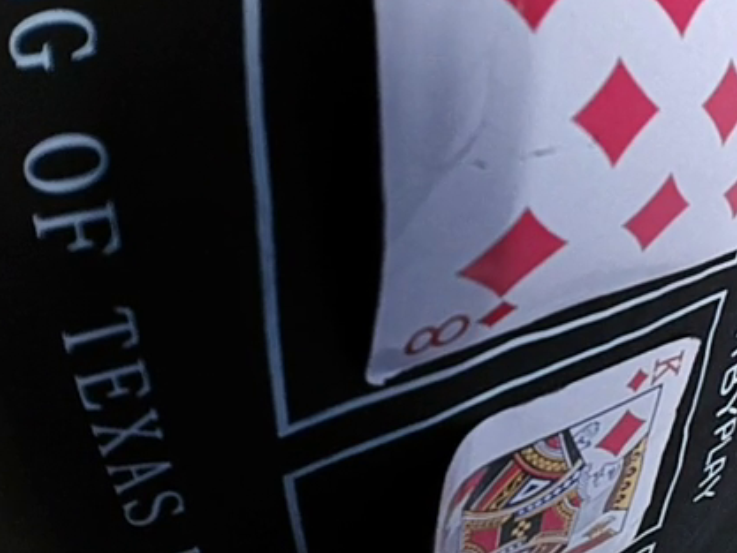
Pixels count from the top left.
- Is the point at 704,497 less than 0.07m out from the lens?
[1] Yes
[2] No
- 2
- How far is the point at 704,497 located from the point at 151,513?
[1] 0.270m
[2] 0.151m
- 2
- i need the depth for the point at 702,426
[1] 0.187m
[2] 0.126m
- 2
- how far away is the point at 151,513 from the camera in this shot
[1] 0.061m
[2] 0.032m
- 1
- From this vantage point, how far off is the point at 681,433?
[1] 0.121m
[2] 0.061m
[3] 0.031m
- 1
- What's nearer the camera in this picture, the point at 736,331 or the point at 136,101?
[1] the point at 136,101
[2] the point at 736,331
- 1
- How far is the point at 702,426 located from the point at 736,331, in metres?
- 0.025m
- I want to know how far the point at 474,234 is from the camera.
[1] 0.097m
[2] 0.061m
- 2
